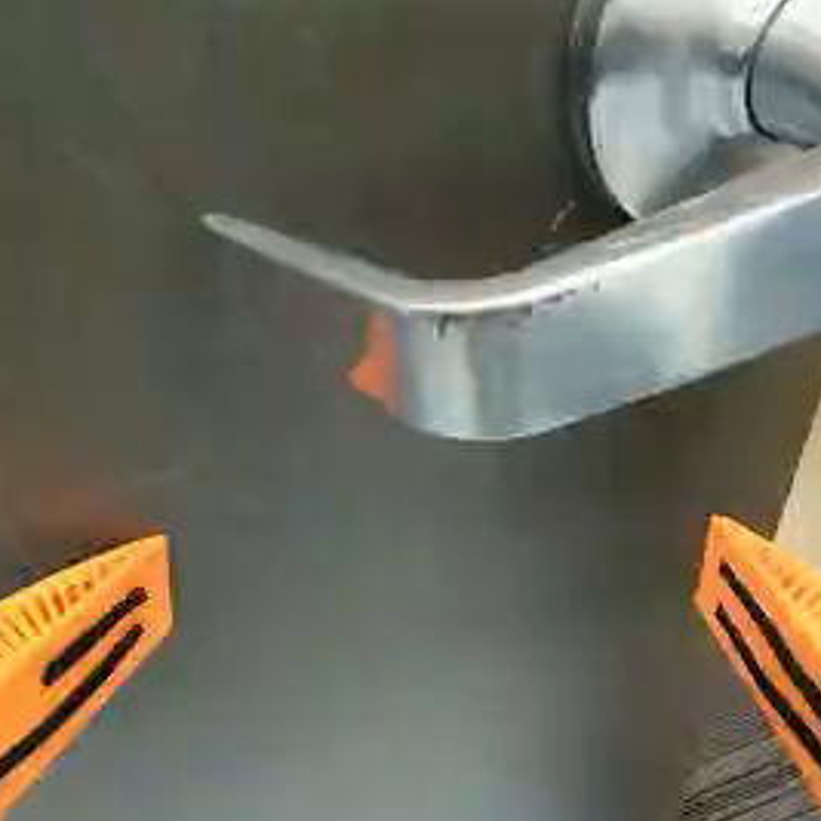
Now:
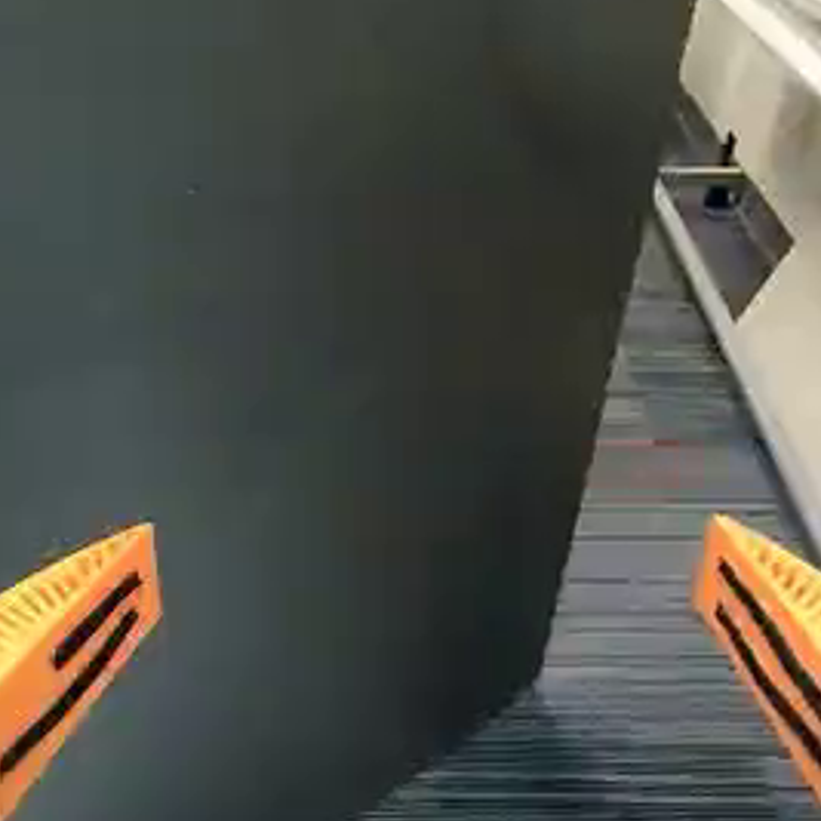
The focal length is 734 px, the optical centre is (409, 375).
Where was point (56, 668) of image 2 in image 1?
on the gripper
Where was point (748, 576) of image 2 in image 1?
on the gripper
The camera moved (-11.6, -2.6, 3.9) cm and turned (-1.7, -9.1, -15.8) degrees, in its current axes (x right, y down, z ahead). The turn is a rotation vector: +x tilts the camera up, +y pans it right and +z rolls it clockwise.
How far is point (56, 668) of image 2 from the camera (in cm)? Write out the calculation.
Same point in image 1: it moves with the camera, so can't triangulate
Depth by eye ≈ 14.3 cm
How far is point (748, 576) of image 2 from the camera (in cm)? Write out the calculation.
Same point in image 1: it moves with the camera, so can't triangulate
Depth by eye ≈ 15.8 cm
